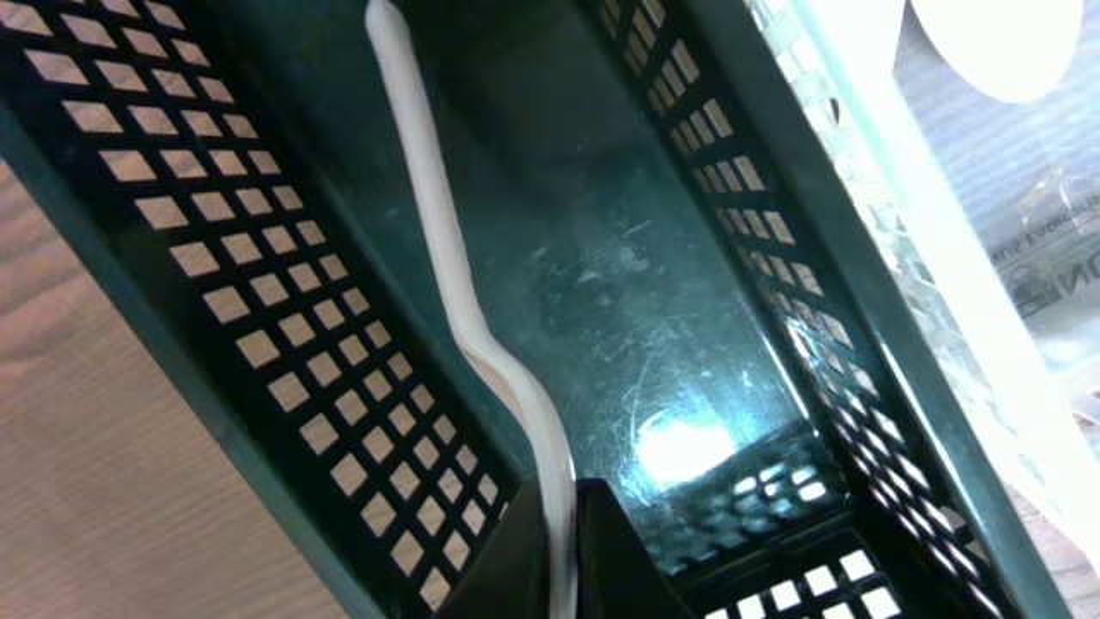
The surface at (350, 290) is 2 cm above the table.
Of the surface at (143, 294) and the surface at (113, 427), the surface at (113, 427) is lower.
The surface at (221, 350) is 8 cm above the table.
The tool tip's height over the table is 10 cm.
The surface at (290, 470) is 8 cm above the table.
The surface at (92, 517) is 0 cm above the table.
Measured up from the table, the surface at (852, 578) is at 3 cm.
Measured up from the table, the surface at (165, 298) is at 8 cm.
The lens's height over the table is 19 cm.
